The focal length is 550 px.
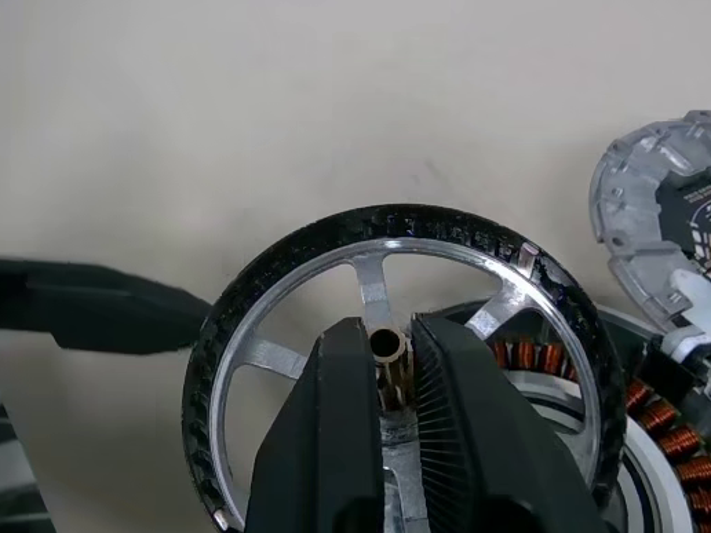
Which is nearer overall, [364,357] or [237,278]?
[364,357]

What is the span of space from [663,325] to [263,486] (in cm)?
9.8

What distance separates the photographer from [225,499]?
106 millimetres

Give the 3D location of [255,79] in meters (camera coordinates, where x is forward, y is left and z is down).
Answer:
(0.253, 0.047, -0.087)

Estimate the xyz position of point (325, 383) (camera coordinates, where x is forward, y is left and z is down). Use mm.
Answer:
(74, 4, 16)

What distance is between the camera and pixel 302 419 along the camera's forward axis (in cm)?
7.0

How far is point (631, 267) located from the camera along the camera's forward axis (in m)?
0.130

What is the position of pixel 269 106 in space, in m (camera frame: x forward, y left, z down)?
(0.239, 0.038, -0.070)

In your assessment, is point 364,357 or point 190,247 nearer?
point 364,357

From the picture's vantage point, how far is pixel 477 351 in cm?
8.2

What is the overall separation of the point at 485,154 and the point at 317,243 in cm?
10.8

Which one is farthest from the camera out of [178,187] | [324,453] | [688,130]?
[178,187]

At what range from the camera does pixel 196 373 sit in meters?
0.108

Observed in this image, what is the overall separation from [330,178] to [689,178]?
0.114 metres

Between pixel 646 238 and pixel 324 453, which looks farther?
pixel 646 238

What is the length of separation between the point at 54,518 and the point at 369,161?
155 mm

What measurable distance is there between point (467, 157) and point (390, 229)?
0.323 feet

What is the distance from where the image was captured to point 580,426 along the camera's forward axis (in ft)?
0.380

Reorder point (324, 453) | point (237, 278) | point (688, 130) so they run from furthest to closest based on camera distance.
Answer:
point (688, 130) > point (237, 278) > point (324, 453)

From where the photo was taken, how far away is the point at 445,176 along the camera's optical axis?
19.6cm

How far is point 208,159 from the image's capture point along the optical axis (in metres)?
0.226

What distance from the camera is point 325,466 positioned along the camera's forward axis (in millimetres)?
60
